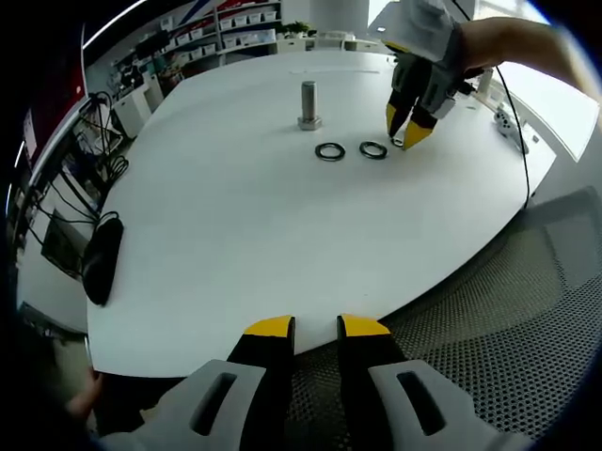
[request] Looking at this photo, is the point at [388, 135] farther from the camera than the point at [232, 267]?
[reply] yes
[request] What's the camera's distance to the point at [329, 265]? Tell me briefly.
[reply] It's roughly 15.2 cm from the lens.
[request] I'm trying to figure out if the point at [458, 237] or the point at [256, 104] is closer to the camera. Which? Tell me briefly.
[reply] Closer: the point at [458, 237]
